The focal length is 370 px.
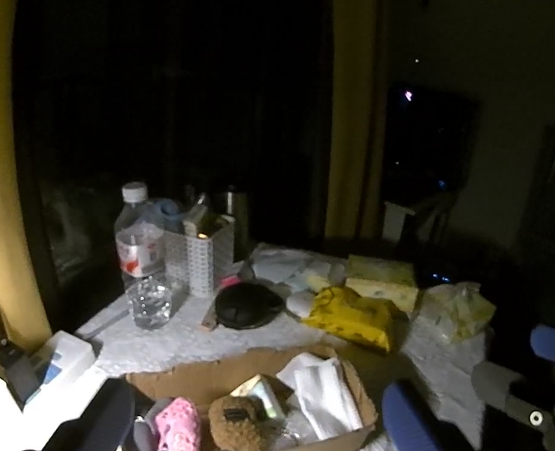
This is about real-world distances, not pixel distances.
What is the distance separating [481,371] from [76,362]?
0.465m

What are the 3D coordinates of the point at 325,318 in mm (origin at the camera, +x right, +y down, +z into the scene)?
(71, 132, 518)

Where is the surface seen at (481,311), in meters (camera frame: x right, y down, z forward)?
(0.361, 0.135, 0.564)

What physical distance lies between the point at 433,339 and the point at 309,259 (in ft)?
0.860

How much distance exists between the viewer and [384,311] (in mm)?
537

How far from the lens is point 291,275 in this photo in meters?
0.630

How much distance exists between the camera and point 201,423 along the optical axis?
1.133ft

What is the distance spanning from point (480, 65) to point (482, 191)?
28.44 inches

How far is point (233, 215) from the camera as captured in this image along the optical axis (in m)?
0.685

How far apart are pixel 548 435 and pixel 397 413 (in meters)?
0.062

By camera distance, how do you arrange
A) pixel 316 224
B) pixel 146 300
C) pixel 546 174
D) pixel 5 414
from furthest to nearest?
pixel 546 174
pixel 316 224
pixel 146 300
pixel 5 414

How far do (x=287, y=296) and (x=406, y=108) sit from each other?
1.564 metres

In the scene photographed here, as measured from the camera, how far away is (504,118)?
5.710ft

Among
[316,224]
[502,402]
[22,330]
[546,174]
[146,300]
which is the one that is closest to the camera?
[502,402]

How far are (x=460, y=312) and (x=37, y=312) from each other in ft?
2.112

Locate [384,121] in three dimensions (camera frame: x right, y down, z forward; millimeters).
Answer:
(308, -305, 1009)

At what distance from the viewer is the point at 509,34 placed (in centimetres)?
157.1

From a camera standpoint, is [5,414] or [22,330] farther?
[22,330]

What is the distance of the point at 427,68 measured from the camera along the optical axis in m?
1.821

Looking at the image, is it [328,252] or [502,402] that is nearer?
[502,402]

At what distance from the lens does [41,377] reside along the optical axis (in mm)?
371

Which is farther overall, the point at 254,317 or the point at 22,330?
the point at 254,317

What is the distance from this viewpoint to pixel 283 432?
0.344 metres
